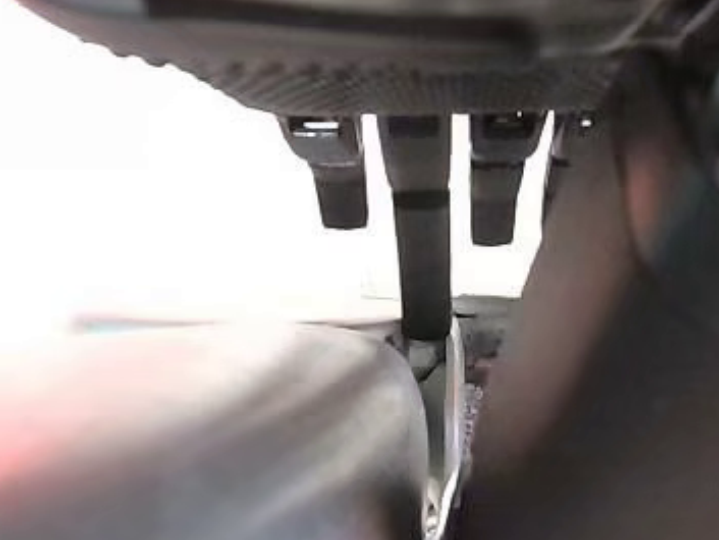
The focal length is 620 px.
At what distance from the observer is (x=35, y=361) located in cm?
8.1

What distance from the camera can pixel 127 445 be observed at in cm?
7.0

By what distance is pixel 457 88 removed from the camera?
73 mm

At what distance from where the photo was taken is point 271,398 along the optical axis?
8.8cm

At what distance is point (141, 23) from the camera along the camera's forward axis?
6.4 cm

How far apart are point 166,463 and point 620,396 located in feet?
0.165

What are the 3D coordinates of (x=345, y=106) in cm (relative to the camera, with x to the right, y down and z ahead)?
(-0.2, -2.2, 8.4)

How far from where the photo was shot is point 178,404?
7.9cm

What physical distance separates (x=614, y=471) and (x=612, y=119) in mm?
41

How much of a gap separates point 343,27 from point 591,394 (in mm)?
48

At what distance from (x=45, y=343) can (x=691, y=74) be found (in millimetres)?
83

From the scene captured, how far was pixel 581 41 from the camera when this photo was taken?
0.058m

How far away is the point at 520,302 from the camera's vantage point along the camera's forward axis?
83 millimetres

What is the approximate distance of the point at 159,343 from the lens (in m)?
0.094

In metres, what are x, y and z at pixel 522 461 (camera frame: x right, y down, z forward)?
(0.022, 0.026, 0.081)

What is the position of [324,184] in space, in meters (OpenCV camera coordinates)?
(-0.008, -0.020, 0.150)

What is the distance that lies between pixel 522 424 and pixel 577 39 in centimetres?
4.9
